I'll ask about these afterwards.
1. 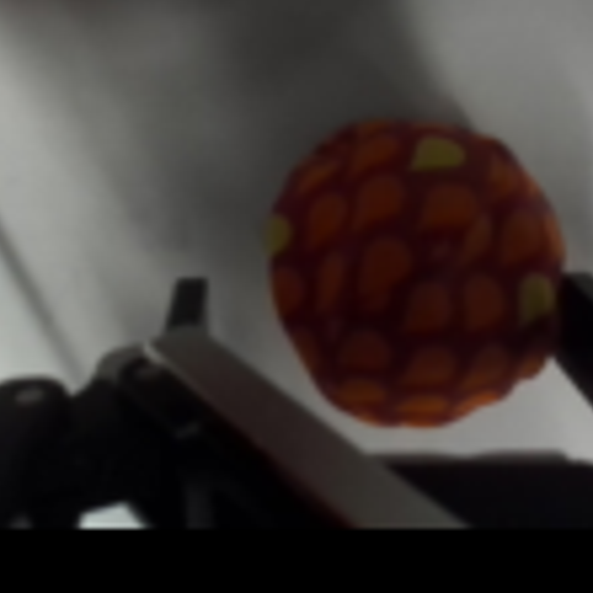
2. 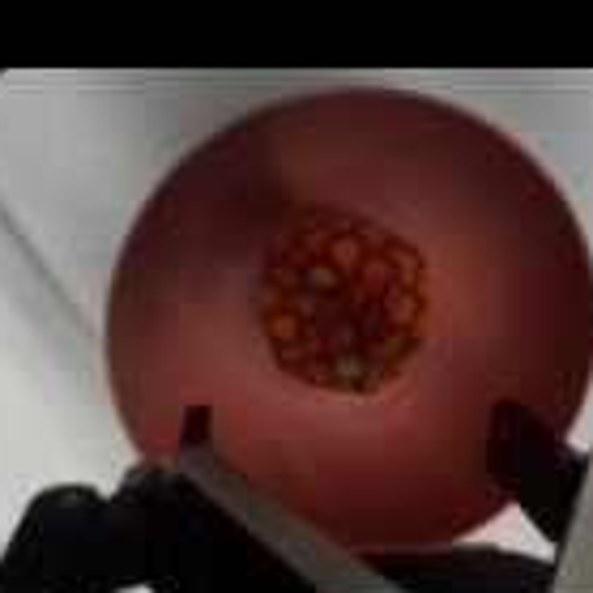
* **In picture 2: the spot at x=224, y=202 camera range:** 21.1 cm
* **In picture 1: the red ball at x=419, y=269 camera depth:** 13.9 cm
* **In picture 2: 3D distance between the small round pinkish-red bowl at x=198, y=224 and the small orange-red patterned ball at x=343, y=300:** 7.1 cm
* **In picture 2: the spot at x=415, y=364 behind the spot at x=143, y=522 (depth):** 14.7 cm
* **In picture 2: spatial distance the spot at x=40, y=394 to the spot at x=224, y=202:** 13.3 cm
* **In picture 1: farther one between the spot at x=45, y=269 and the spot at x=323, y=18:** The spot at x=45, y=269
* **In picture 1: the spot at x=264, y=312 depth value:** 19.5 cm
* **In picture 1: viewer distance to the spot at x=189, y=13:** 15.8 cm
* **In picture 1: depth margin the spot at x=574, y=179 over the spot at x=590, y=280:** 3.9 cm
